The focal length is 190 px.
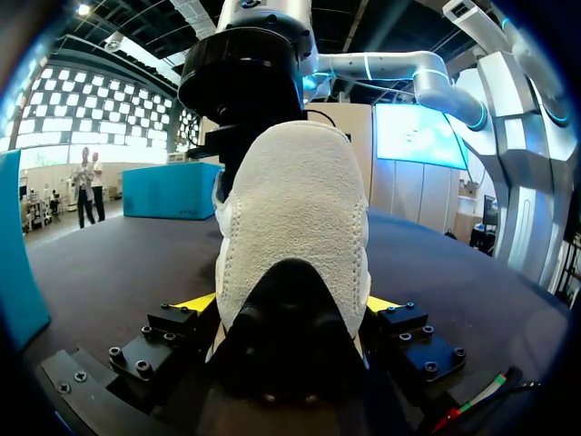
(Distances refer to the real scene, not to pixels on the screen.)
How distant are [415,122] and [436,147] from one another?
0.351m

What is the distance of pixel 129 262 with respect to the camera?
0.607ft

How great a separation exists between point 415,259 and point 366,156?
6.987 feet

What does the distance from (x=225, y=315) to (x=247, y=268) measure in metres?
0.026

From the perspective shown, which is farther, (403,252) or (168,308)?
(403,252)

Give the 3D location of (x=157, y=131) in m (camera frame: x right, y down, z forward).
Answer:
(-4.084, -2.827, 4.427)

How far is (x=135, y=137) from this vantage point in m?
3.694

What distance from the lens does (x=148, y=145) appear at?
4241 mm

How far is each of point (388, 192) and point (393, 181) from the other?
0.510ft

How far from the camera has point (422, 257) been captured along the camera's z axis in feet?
0.847

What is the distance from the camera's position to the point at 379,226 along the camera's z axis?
0.470 m

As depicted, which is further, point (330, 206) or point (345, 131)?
point (345, 131)

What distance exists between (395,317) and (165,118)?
6.941 meters

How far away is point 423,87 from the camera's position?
0.327m

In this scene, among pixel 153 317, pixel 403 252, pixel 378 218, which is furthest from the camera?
pixel 378 218

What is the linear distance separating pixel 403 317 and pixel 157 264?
0.821 feet

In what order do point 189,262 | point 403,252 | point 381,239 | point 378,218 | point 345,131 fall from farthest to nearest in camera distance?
1. point 345,131
2. point 378,218
3. point 381,239
4. point 403,252
5. point 189,262

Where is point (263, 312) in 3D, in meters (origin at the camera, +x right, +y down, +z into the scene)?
(-0.009, 0.032, 0.062)

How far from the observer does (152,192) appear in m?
0.415

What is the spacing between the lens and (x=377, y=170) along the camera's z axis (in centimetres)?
209.5

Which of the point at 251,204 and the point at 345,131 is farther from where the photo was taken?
the point at 345,131

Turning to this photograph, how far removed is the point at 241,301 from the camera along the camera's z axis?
0.072 m

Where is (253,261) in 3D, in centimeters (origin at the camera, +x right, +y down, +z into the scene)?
(-1.4, 1.5, 7.4)
